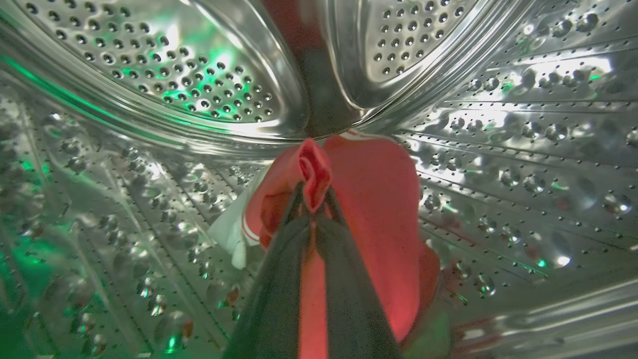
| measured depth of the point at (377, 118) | 13.4 inches |
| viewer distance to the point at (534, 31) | 9.6 inches |
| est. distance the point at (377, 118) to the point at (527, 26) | 7.4 inches |
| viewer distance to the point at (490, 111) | 10.1 inches |
